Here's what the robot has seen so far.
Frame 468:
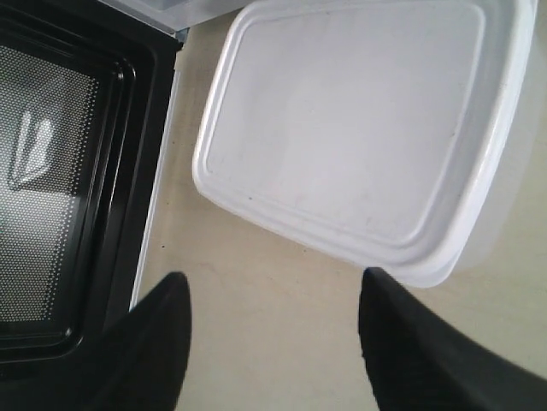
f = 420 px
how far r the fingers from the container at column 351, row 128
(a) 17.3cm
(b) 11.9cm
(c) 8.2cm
b
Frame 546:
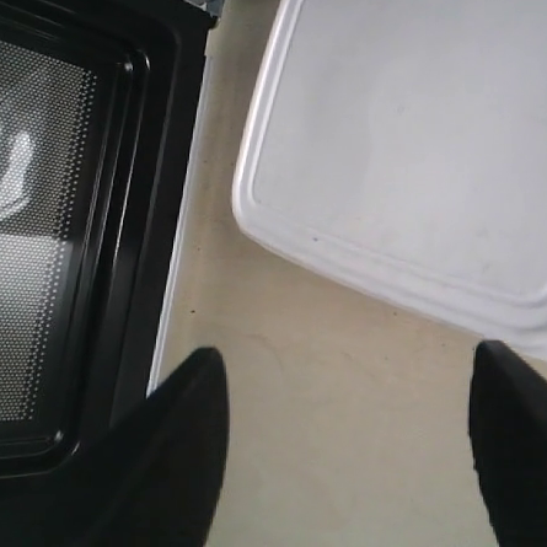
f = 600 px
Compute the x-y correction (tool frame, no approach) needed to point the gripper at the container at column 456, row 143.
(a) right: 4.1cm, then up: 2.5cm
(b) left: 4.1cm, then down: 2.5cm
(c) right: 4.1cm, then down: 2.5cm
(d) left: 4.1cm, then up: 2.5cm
a
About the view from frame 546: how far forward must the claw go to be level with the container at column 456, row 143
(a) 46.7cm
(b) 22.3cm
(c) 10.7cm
c
